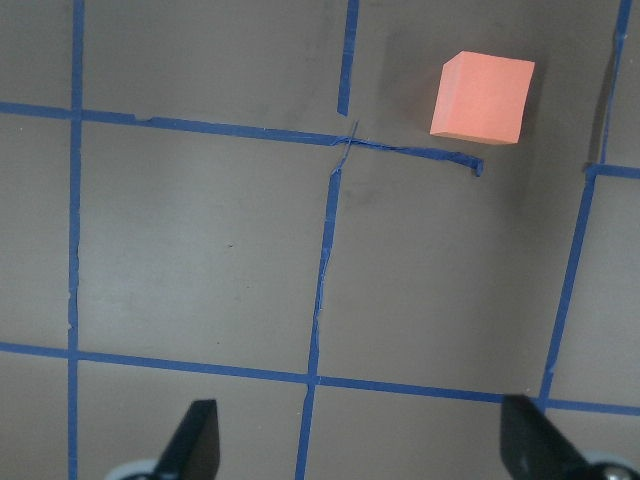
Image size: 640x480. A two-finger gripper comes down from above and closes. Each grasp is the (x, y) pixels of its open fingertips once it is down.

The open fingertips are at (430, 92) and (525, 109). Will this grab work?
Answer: Yes

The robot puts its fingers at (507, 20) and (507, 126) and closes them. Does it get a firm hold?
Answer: No

